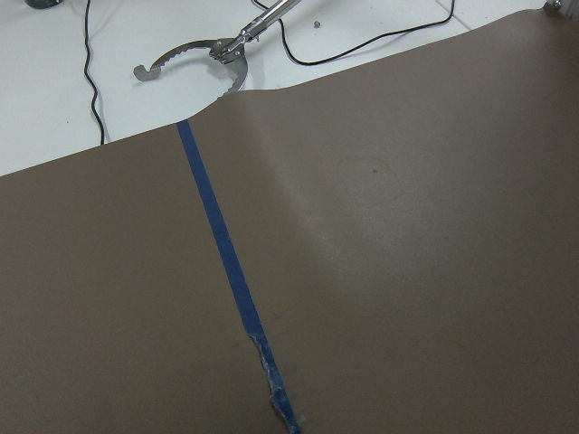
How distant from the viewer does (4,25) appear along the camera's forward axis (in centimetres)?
66.1

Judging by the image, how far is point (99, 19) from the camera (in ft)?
2.138

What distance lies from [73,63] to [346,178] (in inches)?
19.02

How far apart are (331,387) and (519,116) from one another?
25.7 centimetres

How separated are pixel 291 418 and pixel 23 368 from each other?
160mm

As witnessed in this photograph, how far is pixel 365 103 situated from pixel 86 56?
450 millimetres

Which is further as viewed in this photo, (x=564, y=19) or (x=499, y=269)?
(x=564, y=19)

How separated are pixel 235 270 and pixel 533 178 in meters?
0.218

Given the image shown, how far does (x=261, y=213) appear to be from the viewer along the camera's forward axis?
0.297 metres

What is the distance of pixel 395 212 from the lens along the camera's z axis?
11.43 inches

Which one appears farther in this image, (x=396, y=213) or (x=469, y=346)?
(x=396, y=213)

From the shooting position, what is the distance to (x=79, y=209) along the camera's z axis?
12.23 inches

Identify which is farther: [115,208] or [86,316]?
[115,208]

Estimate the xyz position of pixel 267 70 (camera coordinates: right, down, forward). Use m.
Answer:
(-0.030, -0.197, 0.556)

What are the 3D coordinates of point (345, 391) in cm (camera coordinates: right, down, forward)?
(3.0, 9.3, 22.7)

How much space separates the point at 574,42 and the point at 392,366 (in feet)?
1.142

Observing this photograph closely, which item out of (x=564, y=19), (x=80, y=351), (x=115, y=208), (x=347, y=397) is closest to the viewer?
(x=347, y=397)

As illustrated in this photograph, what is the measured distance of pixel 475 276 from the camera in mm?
259

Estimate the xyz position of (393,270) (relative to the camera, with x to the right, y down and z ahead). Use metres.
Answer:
(0.065, 0.032, 0.265)

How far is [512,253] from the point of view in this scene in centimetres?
26.5

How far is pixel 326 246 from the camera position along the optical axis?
0.278m

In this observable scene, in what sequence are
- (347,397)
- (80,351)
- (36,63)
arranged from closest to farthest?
(347,397) → (80,351) → (36,63)

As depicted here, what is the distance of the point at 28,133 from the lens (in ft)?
1.687
